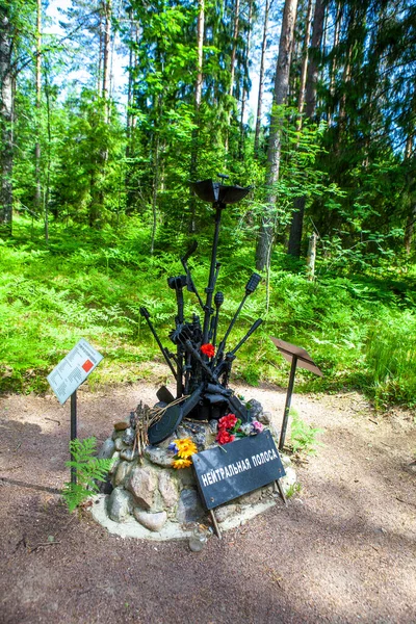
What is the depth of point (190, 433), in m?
2.88
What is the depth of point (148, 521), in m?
2.53
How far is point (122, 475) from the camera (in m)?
2.74
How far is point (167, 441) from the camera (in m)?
2.78
